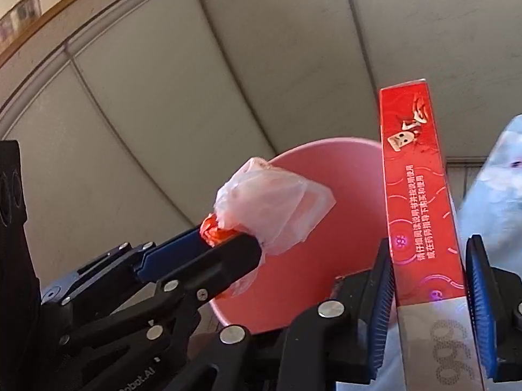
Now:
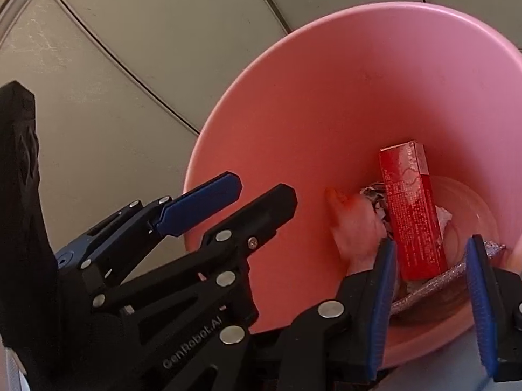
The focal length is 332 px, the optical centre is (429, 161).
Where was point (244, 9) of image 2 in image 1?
[232, 119]
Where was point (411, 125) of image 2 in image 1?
[364, 223]
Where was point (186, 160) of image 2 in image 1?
hidden
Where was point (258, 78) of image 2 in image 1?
hidden
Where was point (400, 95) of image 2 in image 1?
[354, 201]
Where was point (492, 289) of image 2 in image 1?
on the gripper
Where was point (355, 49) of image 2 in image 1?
[322, 169]
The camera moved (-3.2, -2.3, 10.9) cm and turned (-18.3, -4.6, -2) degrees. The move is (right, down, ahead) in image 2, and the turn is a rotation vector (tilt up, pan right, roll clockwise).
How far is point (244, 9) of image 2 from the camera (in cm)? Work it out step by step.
Match in image 1: (232, 119)
Lens distortion: too large to triangulate
Depth by eye ~ 60.0 cm
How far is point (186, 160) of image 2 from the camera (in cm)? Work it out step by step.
Match in image 1: hidden, so can't triangulate
Depth by eye ~ 51.0 cm
